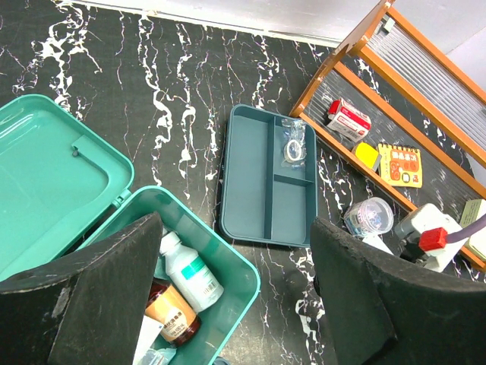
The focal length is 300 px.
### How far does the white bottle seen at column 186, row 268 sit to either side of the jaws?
Left 2.3 inches.

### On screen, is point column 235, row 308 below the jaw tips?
Yes.

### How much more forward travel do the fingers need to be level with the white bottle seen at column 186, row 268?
~2.7 inches.

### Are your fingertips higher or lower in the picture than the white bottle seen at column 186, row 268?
Higher.

